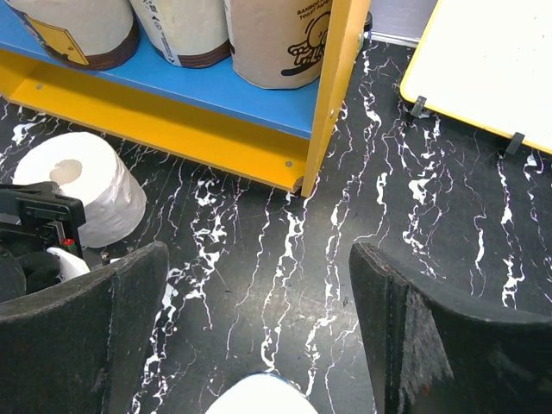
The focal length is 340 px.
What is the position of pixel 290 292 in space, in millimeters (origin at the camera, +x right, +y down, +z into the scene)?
(17, 103, 422)

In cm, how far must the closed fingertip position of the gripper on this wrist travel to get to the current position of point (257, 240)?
30.2

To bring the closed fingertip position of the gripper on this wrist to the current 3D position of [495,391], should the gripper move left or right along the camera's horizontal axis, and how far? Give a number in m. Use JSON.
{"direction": "right", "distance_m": 0.047}

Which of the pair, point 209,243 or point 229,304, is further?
point 209,243

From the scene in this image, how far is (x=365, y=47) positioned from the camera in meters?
0.60

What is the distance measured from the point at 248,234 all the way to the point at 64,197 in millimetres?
225

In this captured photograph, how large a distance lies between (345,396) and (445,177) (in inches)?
12.89

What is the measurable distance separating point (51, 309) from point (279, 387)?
0.823ft

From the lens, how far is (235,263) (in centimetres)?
43.6

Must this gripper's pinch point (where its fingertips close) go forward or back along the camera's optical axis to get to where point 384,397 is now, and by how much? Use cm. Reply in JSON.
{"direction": "back", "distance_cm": 4.3}

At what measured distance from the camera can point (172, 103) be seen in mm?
525

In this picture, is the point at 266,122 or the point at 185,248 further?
the point at 185,248

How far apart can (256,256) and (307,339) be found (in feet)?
0.39

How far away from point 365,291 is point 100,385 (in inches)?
3.51

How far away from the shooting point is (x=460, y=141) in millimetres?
517

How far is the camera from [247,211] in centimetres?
46.6

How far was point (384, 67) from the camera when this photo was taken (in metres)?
0.58

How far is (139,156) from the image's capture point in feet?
1.64

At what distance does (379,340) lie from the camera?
10.9 cm

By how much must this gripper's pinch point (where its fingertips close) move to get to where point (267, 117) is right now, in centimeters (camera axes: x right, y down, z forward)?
(-0.1, -11.4, 20.6)

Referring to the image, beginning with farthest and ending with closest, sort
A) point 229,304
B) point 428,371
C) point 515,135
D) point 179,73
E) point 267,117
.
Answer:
point 515,135 > point 229,304 > point 179,73 > point 267,117 > point 428,371

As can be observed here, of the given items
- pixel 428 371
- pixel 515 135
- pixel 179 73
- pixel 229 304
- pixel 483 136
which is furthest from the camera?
pixel 483 136

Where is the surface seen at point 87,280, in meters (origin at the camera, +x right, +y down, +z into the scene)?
(-0.053, 0.020, 0.094)

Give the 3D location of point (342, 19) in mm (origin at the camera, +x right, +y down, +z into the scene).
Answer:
(45, -129, 228)

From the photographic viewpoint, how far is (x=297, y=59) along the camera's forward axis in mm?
325

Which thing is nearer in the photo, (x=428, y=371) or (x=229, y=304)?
(x=428, y=371)

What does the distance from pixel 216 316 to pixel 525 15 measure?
0.58 m
